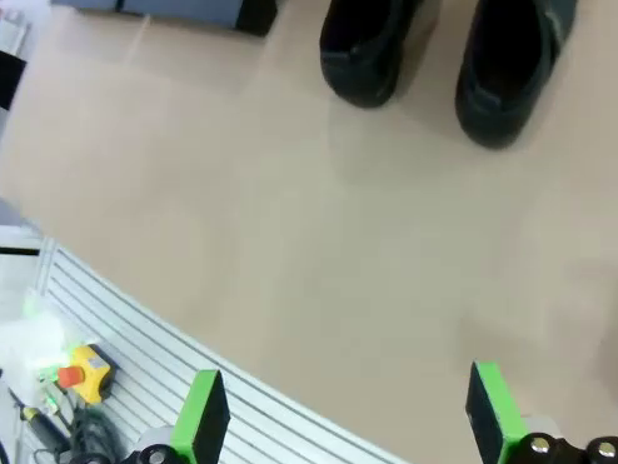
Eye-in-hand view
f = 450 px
The 3D distance between pixel (x=468, y=424) and pixel (x=290, y=173) comes to 32 cm.
Going straight from pixel (x=247, y=324) to pixel (x=89, y=24) covers 57 cm.
In this image, the depth of pixel (x=492, y=347) is roughly 40 cm.
The camera sees pixel (x=377, y=174) at a depth of 45 cm.
The distance from the camera to pixel (x=468, y=424) is 40 cm.
The distance from the camera to pixel (x=342, y=463) is 58 cm.
The real-world distance between pixel (x=342, y=463) and pixel (x=377, y=174) is approximately 41 cm.
